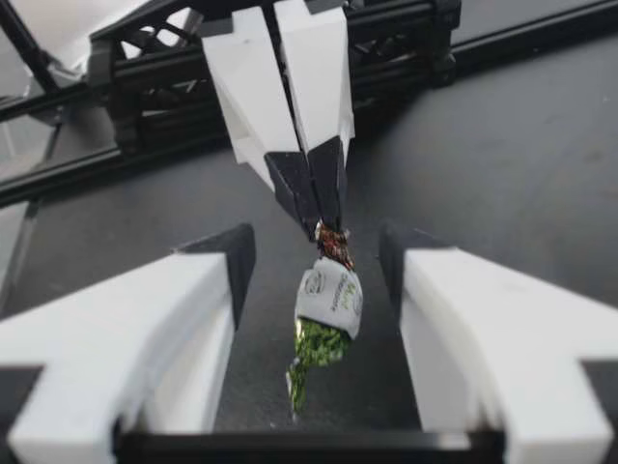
Prompt: Let me check the distance from the spot at pixel (154, 160) to the spot at pixel (71, 113).
(1) 19 cm (2) 12 cm (3) 31 cm
Response: 1

Prompt: What is the distance between the camera and the spot at pixel (71, 113)?
(1) 75 cm (2) 41 cm
Response: 1

Prompt: How far does the camera sit from the spot at pixel (251, 60)?
(1) 54 cm (2) 20 cm (3) 33 cm
Response: 2

